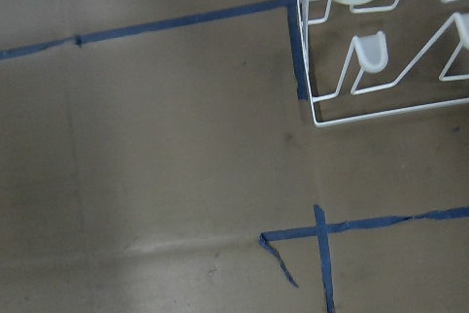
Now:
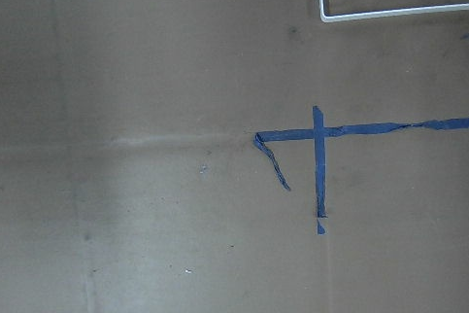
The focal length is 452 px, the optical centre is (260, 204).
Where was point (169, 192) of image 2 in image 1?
[181, 295]
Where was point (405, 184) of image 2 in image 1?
[413, 275]
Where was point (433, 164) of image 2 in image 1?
[439, 254]
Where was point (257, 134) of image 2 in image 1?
[262, 235]
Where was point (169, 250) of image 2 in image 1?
out of view
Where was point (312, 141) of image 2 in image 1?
[315, 238]
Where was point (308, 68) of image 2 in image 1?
[306, 170]
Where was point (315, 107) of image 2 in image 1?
[315, 205]
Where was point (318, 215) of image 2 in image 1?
[328, 310]
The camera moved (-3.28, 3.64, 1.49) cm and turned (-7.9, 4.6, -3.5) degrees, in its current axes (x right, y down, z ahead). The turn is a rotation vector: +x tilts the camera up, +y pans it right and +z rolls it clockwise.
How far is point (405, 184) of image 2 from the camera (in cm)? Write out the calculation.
Match in image 1: (413, 275)
Lens distortion: small
Corrected for the turn = (413, 275) rotated by (7.9, -4.6, 3.5) degrees = (369, 219)
Parallax in x = 369 - 405 = -36 px
Pixels from centre = 369 - 260 = 109 px
Depth = (focal length × move right - pixels from centre × move ahead) / parallax = (452 × (-3.28) - 109 × 1.49) / (-36) = (-1482.56 - 162.41) / (-36) = -1644.97 / (-36) = 45.7 cm
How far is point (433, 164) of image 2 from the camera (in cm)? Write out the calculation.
Match in image 1: (439, 254)
Lens distortion: small
Corrected for the turn = (439, 254) rotated by (7.9, -4.6, 3.5) degrees = (396, 200)
Parallax in x = 396 - 433 = -37 px
Pixels from centre = 396 - 260 = 136 px
Depth = (focal length × move right - pixels from centre × move ahead) / parallax = (452 × (-3.28) - 136 × 1.49) / (-37) = (-1482.56 - 202.64) / (-37) = -1685.2 / (-37) = 45.5 cm
